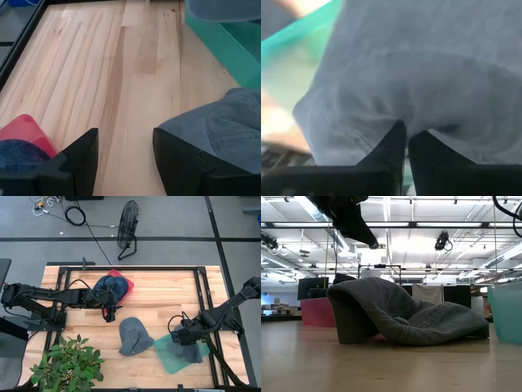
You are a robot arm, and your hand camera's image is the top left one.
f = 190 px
Prompt: what sideways move puts the gripper in line with the red bin located at <19, 132>? I need it in inches.
Response: 6.0 inches to the left

Prompt: Along the approach direction, how far must the gripper still advance to reach the red bin located at <19, 132>? I need it in inches.
Response: 6.3 inches

